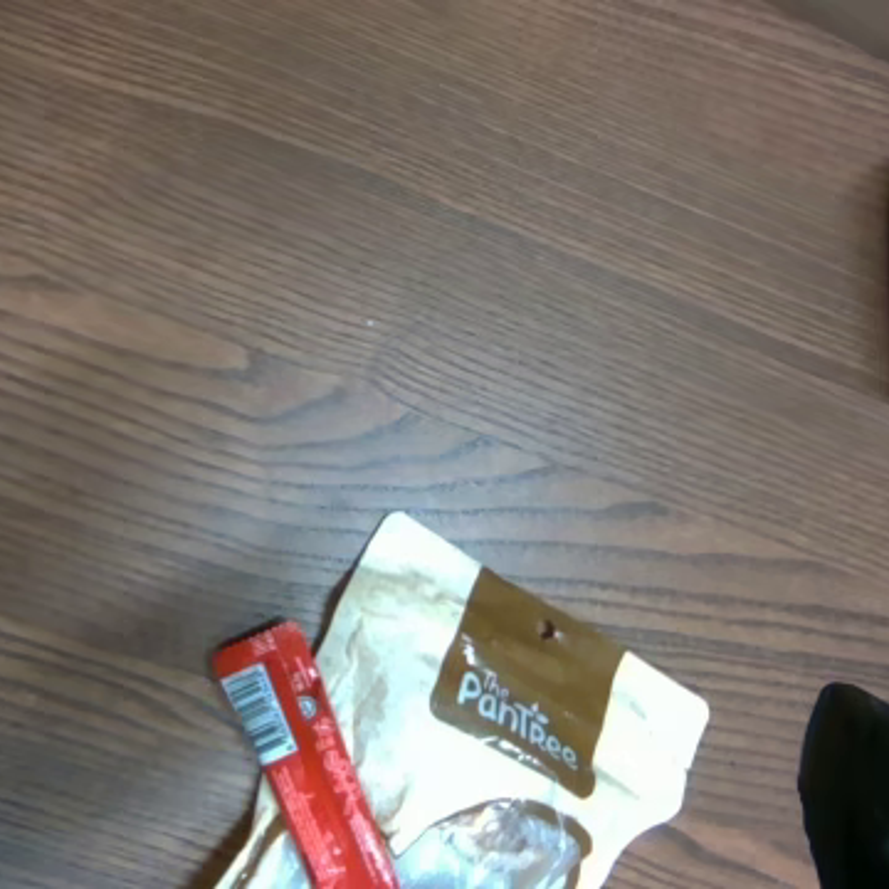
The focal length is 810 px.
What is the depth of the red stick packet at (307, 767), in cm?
27.7
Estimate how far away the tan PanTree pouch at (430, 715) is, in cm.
30.6
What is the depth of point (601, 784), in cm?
29.2
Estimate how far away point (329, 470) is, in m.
0.31
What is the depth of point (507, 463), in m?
0.33
